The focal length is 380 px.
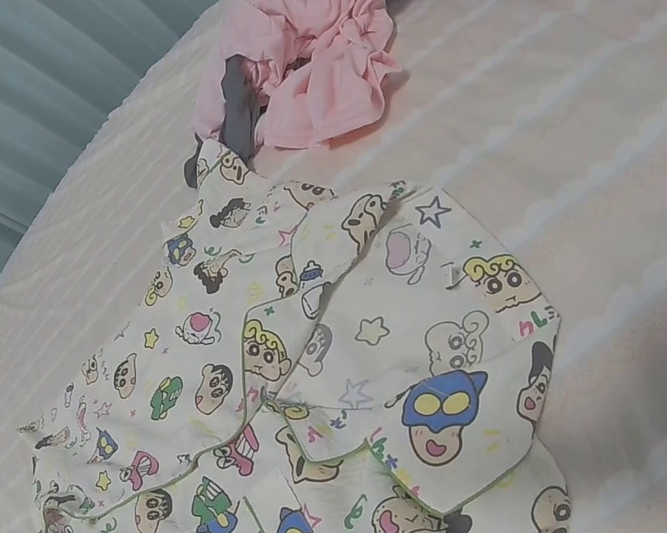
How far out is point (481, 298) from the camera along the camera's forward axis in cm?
24.6

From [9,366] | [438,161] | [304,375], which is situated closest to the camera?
[304,375]

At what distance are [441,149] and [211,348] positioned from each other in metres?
0.263

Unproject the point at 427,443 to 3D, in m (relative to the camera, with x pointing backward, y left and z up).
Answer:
(-0.190, -0.053, -0.089)

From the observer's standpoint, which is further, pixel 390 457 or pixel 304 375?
pixel 304 375

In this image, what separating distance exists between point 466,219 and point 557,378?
0.124 metres

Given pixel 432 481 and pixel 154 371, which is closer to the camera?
pixel 432 481

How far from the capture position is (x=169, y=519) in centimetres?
25.5

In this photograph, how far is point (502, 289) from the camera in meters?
0.242

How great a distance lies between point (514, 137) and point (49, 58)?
150.9cm

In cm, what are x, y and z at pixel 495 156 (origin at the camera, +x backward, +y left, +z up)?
(-29.7, -12.3, 8.6)

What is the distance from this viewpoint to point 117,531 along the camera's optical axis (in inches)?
10.20

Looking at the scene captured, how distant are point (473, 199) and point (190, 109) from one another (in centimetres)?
56.9

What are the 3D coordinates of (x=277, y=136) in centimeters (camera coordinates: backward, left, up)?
(-41.3, 5.5, 14.0)

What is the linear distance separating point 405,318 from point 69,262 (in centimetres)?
70.7

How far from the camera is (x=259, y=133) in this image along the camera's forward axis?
0.446 metres

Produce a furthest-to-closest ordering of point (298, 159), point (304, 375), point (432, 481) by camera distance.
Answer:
point (298, 159)
point (304, 375)
point (432, 481)

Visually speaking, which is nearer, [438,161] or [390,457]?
[390,457]

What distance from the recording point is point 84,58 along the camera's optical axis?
1.164m

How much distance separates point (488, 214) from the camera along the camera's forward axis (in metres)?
0.275

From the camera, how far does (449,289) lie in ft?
0.850

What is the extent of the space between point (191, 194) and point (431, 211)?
1.097ft

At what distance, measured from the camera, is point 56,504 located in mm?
302
